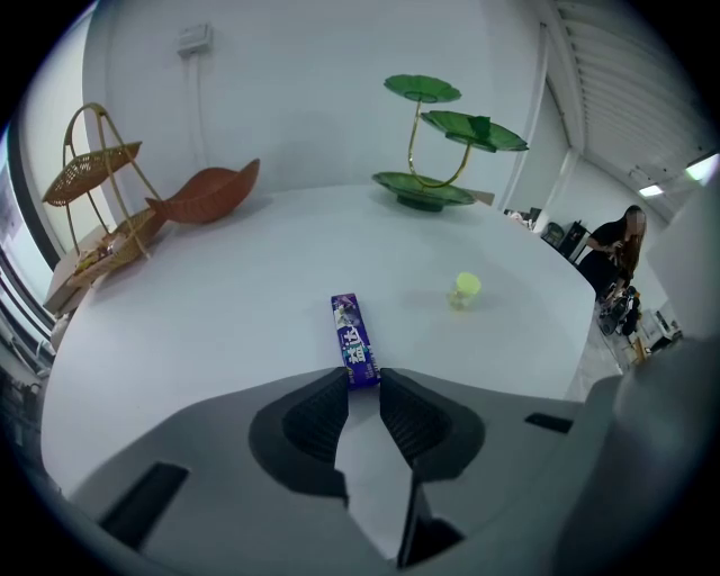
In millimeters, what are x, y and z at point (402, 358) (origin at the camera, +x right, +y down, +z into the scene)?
(30, 55, 121)

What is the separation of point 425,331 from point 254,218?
13.20 inches

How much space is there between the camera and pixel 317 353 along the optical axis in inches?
4.70

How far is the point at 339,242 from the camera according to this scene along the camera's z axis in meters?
0.23

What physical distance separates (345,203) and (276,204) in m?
0.15

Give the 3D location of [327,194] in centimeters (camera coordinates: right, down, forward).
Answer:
(-8.7, -22.9, 38.6)

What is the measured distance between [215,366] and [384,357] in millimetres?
134

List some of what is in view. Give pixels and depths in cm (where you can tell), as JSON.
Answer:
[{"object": "pack", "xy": [354, 334], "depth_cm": 12.8}, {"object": "green lotus-leaf dish", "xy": [425, 190]}]

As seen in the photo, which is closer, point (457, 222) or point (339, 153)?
point (457, 222)

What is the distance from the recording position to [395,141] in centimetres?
52.7

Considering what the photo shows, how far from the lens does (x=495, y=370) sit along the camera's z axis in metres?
0.11

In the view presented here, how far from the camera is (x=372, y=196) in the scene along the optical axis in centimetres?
39.2

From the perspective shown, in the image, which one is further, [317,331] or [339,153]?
[339,153]

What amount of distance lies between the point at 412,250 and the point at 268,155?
1.688 ft

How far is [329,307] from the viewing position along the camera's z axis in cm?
15.0

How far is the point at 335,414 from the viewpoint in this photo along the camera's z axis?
0.09 meters

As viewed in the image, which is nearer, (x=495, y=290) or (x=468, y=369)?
(x=468, y=369)

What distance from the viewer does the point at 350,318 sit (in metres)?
0.14
